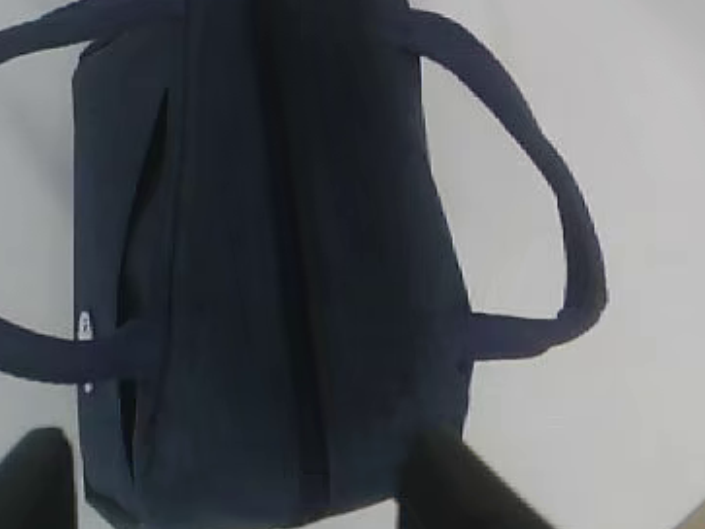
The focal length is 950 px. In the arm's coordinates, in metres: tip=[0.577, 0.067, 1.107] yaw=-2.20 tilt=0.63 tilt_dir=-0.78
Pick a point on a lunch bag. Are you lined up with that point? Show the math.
Lunch bag: pixel (261, 197)
Going straight down, the gripper lands at: (163, 490)
Gap right in the picture ≈ 0.030 m
Gap up in the picture ≈ 0.097 m
Picture right, in the arm's axes = (cos(yaw), sin(yaw)) = (cos(-2.20), sin(-2.20)) = (-0.589, -0.808)
Picture up, in the arm's axes = (-sin(yaw), cos(yaw)) = (0.808, -0.589)
Move = gap right × picture right + gap up × picture up = 0.030 × (-0.589, -0.808) + 0.097 × (0.808, -0.589) = (0.061, -0.081) m
Goal = tip + move = (0.577, 0.067) + (0.061, -0.081) = (0.638, -0.014) m
Distance to move = √(0.061² + (-0.081)²) = 0.101 m
Lined up (within 0.02 m)? 0.101 ≥ 0.02, so no
